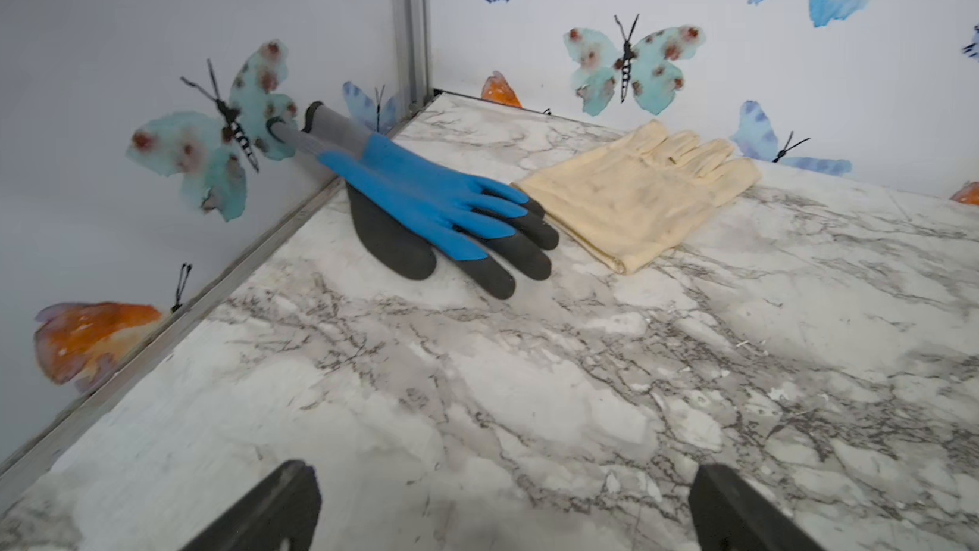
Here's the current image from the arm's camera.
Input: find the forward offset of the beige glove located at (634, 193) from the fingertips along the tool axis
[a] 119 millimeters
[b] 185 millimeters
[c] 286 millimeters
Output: [c] 286 millimeters
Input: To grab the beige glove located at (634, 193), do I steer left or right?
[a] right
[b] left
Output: [a] right
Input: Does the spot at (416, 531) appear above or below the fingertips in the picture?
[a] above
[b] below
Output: [b] below
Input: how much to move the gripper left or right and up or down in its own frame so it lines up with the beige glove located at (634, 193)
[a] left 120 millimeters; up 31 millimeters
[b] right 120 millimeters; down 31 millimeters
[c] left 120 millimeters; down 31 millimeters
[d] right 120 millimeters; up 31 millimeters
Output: [b] right 120 millimeters; down 31 millimeters
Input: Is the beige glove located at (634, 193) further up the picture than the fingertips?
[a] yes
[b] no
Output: [a] yes
